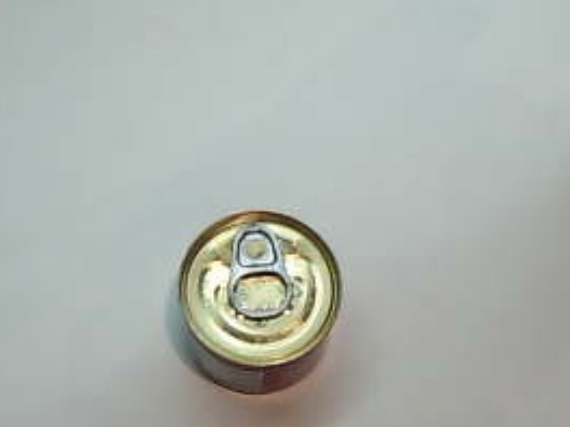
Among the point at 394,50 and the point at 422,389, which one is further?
the point at 394,50

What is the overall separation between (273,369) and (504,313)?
106 millimetres

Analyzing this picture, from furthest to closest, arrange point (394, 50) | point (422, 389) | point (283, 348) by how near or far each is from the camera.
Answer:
point (394, 50)
point (422, 389)
point (283, 348)

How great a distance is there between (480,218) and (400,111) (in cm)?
5.6

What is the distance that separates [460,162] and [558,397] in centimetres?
9.7

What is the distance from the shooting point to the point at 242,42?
1.343 feet

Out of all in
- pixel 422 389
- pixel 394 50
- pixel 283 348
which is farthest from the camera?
pixel 394 50

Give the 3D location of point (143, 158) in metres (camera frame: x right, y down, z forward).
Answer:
(-0.056, -0.022, 0.385)

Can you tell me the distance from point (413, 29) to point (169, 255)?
14.5 centimetres

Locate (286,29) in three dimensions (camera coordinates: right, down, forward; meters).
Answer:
(0.000, -0.079, 0.413)

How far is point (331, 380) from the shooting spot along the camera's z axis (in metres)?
0.352

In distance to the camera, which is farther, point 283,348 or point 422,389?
point 422,389

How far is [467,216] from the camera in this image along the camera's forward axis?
0.381 meters

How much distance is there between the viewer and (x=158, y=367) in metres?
0.351

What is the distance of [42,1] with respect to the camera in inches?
16.25

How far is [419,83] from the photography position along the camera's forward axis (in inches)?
15.97

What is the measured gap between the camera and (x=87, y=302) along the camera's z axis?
35.9 cm

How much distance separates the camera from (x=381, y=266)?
37.0cm

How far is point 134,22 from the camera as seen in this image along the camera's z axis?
1.348ft

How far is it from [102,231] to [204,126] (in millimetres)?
59

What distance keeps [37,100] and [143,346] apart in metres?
0.112

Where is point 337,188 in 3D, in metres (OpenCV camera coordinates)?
(0.021, -0.010, 0.383)
